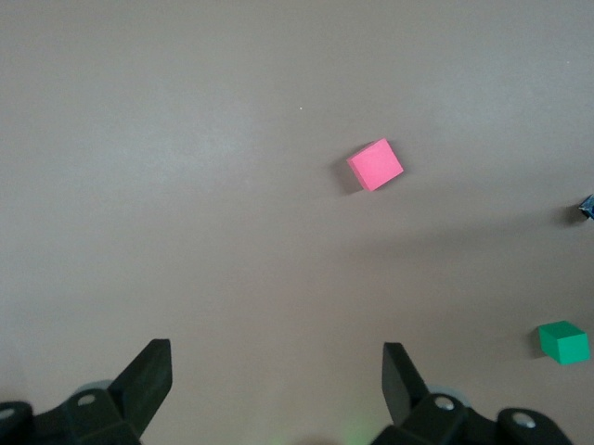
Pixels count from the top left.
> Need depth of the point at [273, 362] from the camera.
0.664 meters.
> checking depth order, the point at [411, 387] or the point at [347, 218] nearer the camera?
The point at [411, 387].
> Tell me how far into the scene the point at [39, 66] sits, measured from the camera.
0.581 meters.
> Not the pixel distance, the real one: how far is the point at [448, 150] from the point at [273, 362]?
0.487 meters.
